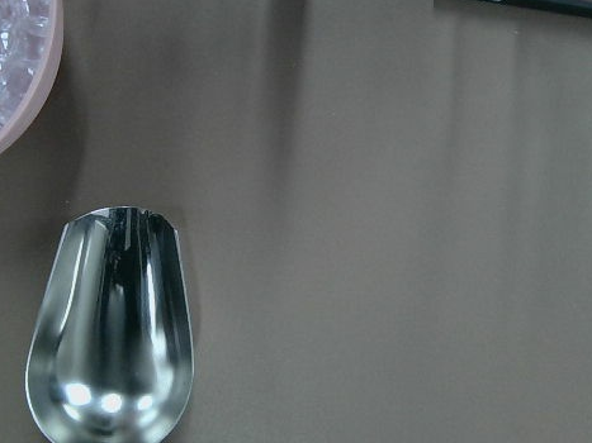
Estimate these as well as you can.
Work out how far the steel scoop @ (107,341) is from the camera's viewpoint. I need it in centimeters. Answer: 35.1 centimeters.
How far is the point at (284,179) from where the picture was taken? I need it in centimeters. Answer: 38.7 centimeters.
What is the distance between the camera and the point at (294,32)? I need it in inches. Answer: 15.1 inches.
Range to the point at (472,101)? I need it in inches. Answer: 15.6 inches.
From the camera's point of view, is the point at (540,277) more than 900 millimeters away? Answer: No.
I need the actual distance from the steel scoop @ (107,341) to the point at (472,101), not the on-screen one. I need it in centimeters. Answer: 28.1 centimeters.
